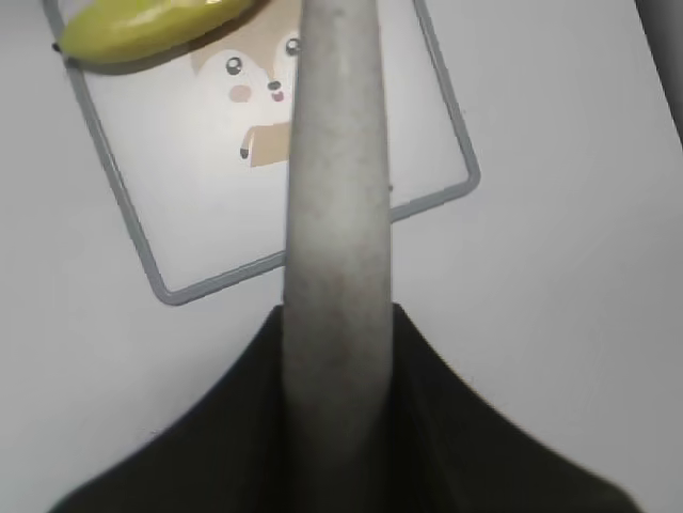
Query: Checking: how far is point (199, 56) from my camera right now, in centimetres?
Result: 32.5
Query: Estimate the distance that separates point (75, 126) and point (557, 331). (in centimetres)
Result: 33.9
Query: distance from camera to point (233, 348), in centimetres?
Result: 33.9
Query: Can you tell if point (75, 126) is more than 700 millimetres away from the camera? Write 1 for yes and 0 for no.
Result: 0
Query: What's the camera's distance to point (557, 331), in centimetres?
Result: 35.9
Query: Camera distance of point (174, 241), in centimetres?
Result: 32.8
